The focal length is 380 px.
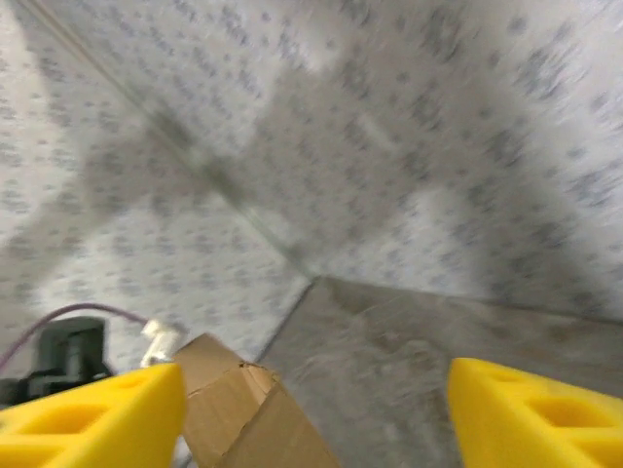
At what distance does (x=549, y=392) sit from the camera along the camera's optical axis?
72 millimetres

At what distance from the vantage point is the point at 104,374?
445 millimetres

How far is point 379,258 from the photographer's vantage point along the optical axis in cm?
74.0

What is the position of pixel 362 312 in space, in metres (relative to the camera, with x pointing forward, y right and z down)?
(0.811, 0.106, 0.166)

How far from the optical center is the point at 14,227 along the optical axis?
0.700m

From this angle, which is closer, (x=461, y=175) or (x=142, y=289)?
(x=461, y=175)

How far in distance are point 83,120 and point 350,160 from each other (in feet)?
1.888

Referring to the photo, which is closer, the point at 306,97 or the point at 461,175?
the point at 461,175

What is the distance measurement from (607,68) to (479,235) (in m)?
0.263

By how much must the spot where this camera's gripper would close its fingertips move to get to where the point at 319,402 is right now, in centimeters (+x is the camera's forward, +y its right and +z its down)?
(62.2, 1.2, 28.1)

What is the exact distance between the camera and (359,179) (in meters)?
0.568

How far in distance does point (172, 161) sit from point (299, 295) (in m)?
0.472

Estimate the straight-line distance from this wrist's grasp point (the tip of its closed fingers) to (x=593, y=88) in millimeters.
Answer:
325

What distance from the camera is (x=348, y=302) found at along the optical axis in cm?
86.9

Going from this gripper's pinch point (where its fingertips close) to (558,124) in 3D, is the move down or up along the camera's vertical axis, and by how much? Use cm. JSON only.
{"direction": "up", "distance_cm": 13.1}

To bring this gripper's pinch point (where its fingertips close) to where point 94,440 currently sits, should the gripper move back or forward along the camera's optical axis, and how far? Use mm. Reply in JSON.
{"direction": "back", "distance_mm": 34}

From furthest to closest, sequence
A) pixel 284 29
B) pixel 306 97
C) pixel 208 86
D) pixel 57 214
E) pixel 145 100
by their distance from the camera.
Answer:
pixel 145 100 → pixel 57 214 → pixel 208 86 → pixel 306 97 → pixel 284 29

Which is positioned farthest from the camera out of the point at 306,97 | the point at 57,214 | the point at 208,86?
the point at 57,214

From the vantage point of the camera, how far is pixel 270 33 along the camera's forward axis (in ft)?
1.441

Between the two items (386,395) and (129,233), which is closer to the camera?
(386,395)

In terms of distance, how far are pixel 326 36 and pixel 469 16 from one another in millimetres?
151

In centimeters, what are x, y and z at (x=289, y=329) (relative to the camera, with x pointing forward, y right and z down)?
(95.3, -5.8, 23.7)

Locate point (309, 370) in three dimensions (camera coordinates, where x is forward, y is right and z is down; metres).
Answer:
(0.799, -0.008, 0.285)

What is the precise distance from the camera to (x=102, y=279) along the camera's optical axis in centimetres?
77.9

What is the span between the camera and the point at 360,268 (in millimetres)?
832

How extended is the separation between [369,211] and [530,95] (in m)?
0.325

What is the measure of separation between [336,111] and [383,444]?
0.488 metres
